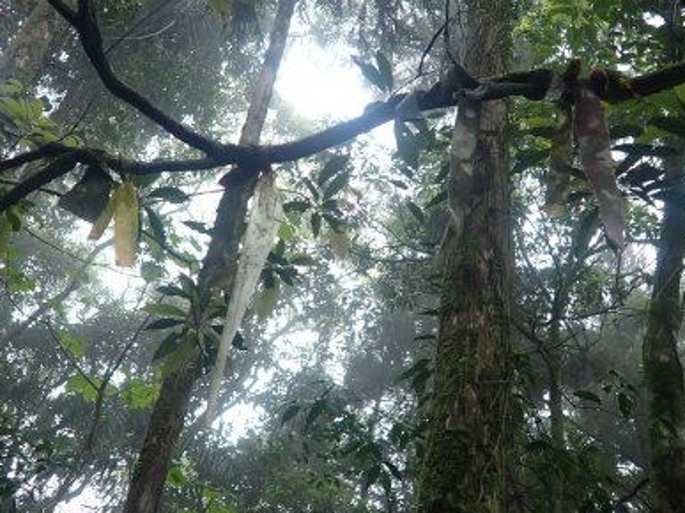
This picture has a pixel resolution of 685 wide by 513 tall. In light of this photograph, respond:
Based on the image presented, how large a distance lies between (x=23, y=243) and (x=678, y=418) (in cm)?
1377

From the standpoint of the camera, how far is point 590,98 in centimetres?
91

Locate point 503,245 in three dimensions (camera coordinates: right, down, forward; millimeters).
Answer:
(739, -59, 2942)

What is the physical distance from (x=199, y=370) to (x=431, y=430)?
1133 mm

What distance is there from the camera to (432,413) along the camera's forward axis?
8.36 ft

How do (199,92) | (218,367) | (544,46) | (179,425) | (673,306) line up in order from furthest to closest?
(199,92), (544,46), (179,425), (673,306), (218,367)

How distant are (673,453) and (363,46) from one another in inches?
199

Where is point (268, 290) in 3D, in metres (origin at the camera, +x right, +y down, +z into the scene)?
(-0.21, 0.09, 1.75)

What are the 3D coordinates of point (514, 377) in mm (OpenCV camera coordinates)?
(701, 491, 2674)

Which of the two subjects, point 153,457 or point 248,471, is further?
point 248,471

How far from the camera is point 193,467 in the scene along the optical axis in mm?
9816

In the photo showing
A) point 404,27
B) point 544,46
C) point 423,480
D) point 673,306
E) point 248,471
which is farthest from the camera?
point 248,471

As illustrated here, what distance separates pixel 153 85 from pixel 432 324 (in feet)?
24.7

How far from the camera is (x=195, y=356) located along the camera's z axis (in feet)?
5.40

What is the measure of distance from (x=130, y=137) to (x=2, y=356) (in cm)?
576

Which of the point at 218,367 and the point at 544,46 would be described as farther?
the point at 544,46

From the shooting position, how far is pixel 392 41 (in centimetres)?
615

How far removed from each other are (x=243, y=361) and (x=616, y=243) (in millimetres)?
13224

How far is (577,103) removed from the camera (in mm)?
924

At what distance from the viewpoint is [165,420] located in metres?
3.46

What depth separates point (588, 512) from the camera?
8.63 feet

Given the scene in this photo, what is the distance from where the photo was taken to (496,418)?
250 centimetres

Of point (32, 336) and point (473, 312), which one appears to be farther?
point (32, 336)
